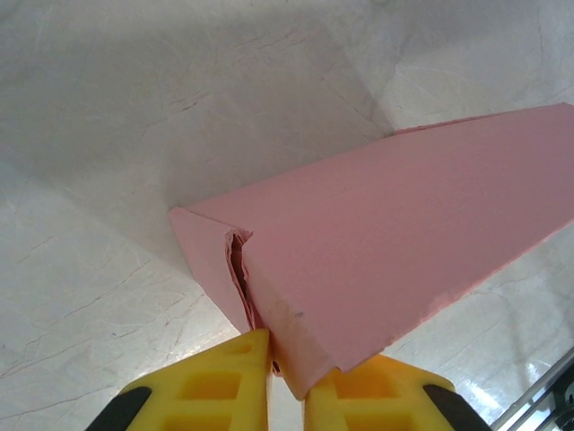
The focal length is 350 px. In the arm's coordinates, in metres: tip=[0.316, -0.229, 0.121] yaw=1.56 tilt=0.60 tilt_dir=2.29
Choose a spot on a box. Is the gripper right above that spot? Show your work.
Box: pixel (377, 224)
Going straight down, the gripper lands at: (250, 320)
Error right in the image ≈ 0.022 m
Error up in the image ≈ 0.033 m
Image right, in the arm's axes = (cos(yaw), sin(yaw)) = (cos(1.56), sin(1.56)) = (0.011, 1.000)
Image up, in the arm's axes = (-sin(yaw), cos(yaw)) = (-1.000, 0.011)
Move = error right * image right + error up * image up = 0.022 * (0.011, 1.000) + 0.033 * (-1.000, 0.011) = (-0.033, 0.022) m
Target = tip + move = (0.316, -0.229) + (-0.033, 0.022) = (0.283, -0.207) m
Distance to move = sqrt((-0.033)^2 + 0.022^2) = 0.040 m
Lined up (within 0.02 m)? 0.040 >= 0.02, so no
